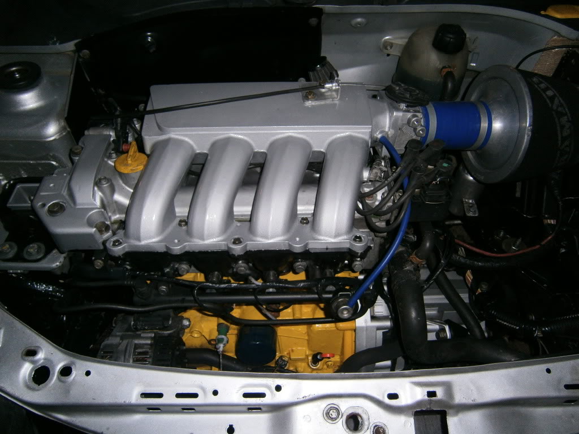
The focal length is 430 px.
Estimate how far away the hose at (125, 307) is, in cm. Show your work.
Edge pixels: (57, 308), (196, 306)
Actual span: about 23.4 cm
Span in pixels = sqrt((196 - 57)^2 + (308 - 306)^2) = 139 px
Depth = focal length * actual span / span in pixels = 430 * 23.4 / 139 = 72.4 cm
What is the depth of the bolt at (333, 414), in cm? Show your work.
Edge pixels: (332, 404), (332, 422)
Actual span: about 2.3 cm
Span in pixels = 422 - 404 = 18 px
Depth = focal length * actual span / span in pixels = 430 * 2.3 / 18 = 54.9 cm
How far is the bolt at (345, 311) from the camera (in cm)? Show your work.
Edge pixels: (336, 312), (353, 312)
Actual span: about 2.6 cm
Span in pixels = 353 - 336 = 17 px
Depth = focal length * actual span / span in pixels = 430 * 2.6 / 17 = 65.8 cm
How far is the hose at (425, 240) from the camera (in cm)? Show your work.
Edge pixels: (430, 222), (421, 263)
Actual span: about 7.0 cm
Span in pixels = sqrt((430 - 421)^2 + (263 - 222)^2) = 42 px
Depth = focal length * actual span / span in pixels = 430 * 7.0 / 42 = 71.7 cm
